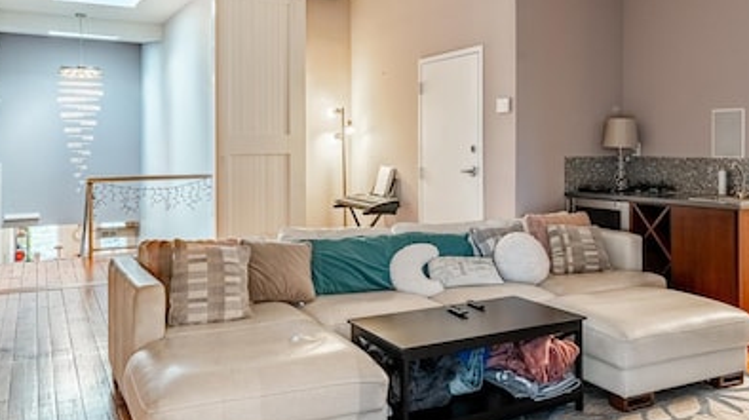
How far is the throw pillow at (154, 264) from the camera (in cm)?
343.0
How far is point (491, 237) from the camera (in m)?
4.312
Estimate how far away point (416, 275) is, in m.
3.929
